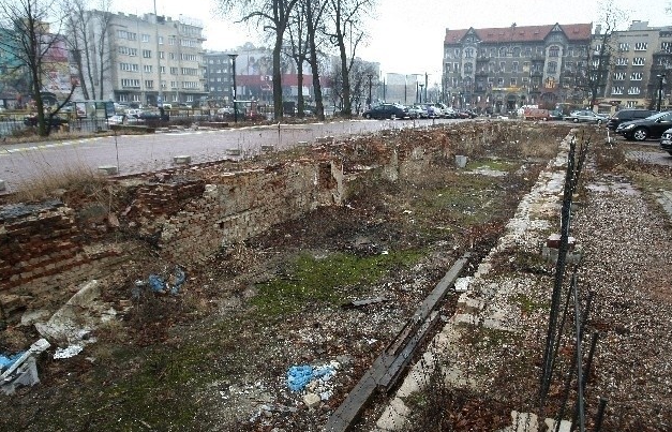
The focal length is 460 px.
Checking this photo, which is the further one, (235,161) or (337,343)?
(235,161)

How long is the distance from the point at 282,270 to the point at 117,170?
11.3 ft

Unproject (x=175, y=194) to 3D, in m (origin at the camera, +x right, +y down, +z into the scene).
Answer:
(-2.39, -0.32, 6.87)

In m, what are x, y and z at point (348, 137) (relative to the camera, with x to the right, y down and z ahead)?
(0.40, -2.44, 14.39)

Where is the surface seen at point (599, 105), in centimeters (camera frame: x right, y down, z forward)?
(4044, -1694, 7077)

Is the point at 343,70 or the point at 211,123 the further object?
the point at 343,70

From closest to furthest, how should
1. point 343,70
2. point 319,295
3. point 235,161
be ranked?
1. point 319,295
2. point 235,161
3. point 343,70

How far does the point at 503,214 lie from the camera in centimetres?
1025

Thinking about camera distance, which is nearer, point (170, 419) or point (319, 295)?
point (170, 419)

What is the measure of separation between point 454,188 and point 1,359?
11.1 m

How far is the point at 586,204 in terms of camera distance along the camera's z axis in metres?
10.7

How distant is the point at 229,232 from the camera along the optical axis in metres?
7.76

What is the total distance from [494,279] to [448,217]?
3.80 m

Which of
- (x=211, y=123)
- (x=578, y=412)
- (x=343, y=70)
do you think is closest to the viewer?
(x=578, y=412)

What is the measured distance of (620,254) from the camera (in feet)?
23.1

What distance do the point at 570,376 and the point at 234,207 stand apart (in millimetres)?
6264

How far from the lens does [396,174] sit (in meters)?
13.2

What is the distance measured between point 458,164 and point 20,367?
15.2m

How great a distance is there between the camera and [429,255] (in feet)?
24.7

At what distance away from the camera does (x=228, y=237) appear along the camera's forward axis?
7.74 meters

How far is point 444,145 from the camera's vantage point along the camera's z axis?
57.3 feet

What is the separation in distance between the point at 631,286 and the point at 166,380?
554cm

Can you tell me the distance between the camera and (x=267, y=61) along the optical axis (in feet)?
156
